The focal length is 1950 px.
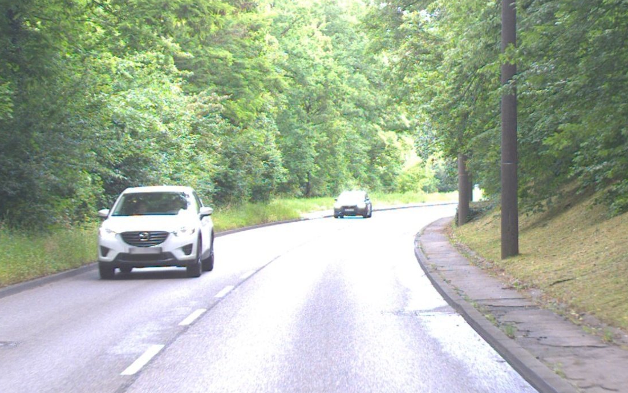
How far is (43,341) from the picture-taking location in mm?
20281

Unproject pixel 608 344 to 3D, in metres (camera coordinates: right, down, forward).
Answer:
(2.67, 1.33, 17.67)

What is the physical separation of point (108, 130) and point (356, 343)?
26.2m

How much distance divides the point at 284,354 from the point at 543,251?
60.6 ft

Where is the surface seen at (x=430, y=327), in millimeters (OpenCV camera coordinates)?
(1325, 1474, 22248)

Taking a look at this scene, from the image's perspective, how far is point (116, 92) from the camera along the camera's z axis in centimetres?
4969

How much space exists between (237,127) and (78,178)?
37.3 metres

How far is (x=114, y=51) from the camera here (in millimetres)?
52821

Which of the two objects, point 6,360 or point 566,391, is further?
point 6,360

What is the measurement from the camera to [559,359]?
661 inches

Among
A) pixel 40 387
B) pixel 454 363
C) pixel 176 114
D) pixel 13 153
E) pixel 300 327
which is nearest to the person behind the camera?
pixel 40 387

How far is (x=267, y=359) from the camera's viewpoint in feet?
59.1

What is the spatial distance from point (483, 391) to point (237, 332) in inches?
248

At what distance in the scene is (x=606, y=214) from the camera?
1508 inches

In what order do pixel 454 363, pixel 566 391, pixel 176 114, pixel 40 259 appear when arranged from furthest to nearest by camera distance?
pixel 176 114, pixel 40 259, pixel 454 363, pixel 566 391

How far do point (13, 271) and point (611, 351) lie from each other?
14291 mm

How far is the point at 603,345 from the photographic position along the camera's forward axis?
1768cm

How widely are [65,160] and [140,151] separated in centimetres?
1545

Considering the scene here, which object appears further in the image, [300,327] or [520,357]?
[300,327]

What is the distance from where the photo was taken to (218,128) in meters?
64.1

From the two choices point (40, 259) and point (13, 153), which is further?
point (13, 153)

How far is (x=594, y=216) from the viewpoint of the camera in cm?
4010

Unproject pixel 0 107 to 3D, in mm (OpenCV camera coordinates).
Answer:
(-6072, -1709, 37959)
